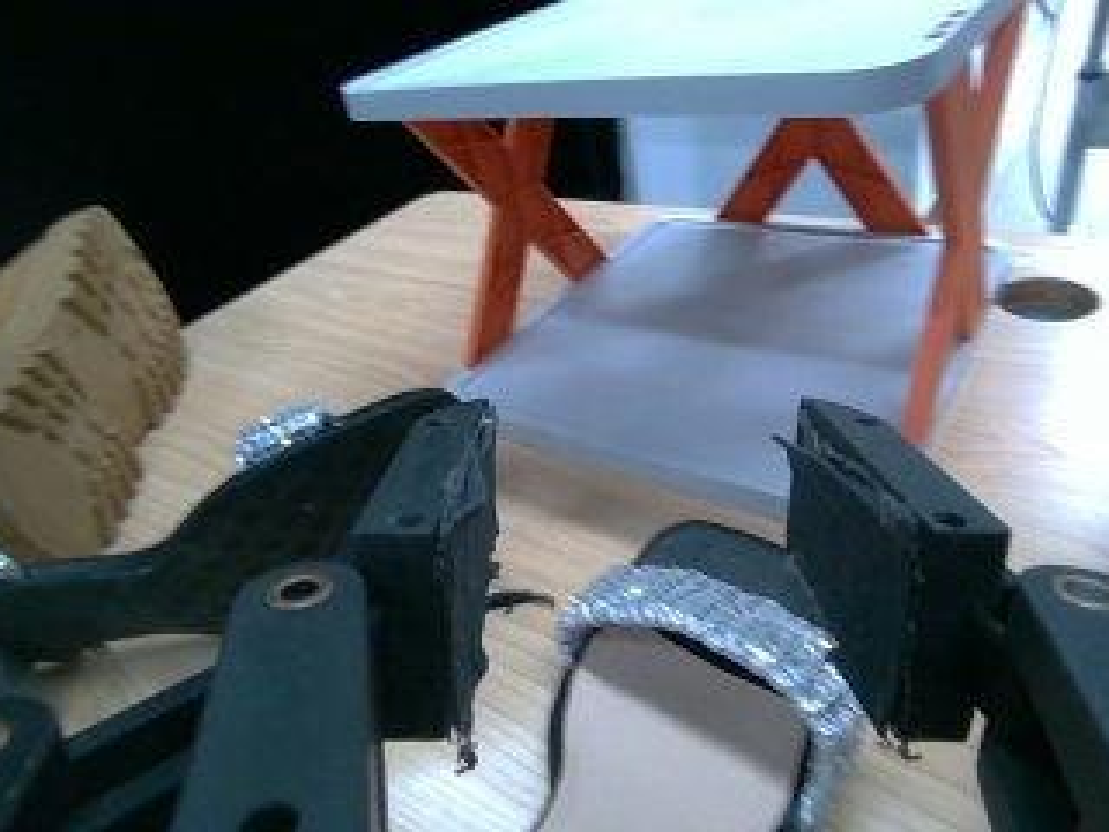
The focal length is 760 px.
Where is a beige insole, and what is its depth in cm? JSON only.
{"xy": [687, 740], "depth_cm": 21.9}
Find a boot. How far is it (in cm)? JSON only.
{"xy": [8, 403], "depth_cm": 32.7}
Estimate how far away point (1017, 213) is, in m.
1.82
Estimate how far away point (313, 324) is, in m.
0.54
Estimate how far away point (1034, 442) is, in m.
0.32
